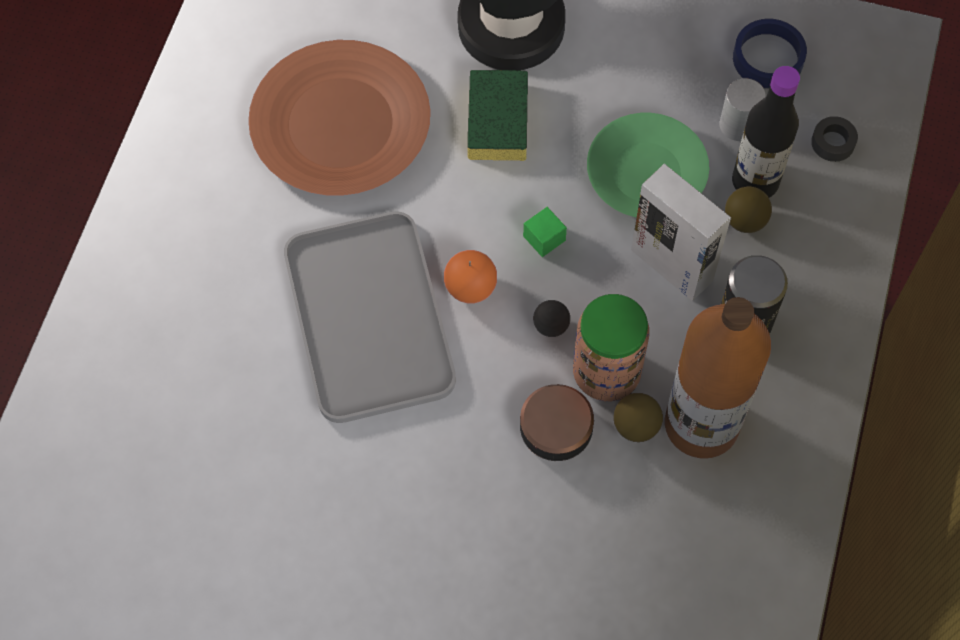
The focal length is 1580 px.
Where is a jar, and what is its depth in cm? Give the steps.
Location: (610, 347)
Opposite edges: (576, 341), (645, 353)
Apparent size = √((645 - 576)² + (353 - 341)²) = 70 px
Physical size ≈ 7.7 cm
Distance = focal length · physical size / apparent size = 1580 · 7.7 / 70 = 173.8 cm
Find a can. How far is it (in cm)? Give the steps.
Location: (556, 422)
Opposite edges: (557, 384), (557, 460)
Apparent size = 460 - 384 = 76 px
Physical size ≈ 8.9 cm
Distance = focal length · physical size / apparent size = 1580 · 8.9 / 76 = 185.0 cm
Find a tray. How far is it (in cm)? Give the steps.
Location: (369, 317)
Opposite edges: (302, 332), (435, 300)
Apparent size = √((435 - 302)² + (332 - 300)²) = 137 px
Physical size ≈ 16.3 cm
Distance = focal length · physical size / apparent size = 1580 · 16.3 / 137 = 188.0 cm
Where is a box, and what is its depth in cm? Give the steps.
Location: (679, 232)
Opposite edges: (640, 199), (717, 264)
Apparent size = √((717 - 640)² + (264 - 199)²) = 101 px
Physical size ≈ 12.2 cm
Distance = focal length · physical size / apparent size = 1580 · 12.2 / 101 = 190.9 cm
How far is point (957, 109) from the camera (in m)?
3.080
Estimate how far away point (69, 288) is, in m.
1.929
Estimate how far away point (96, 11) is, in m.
3.199
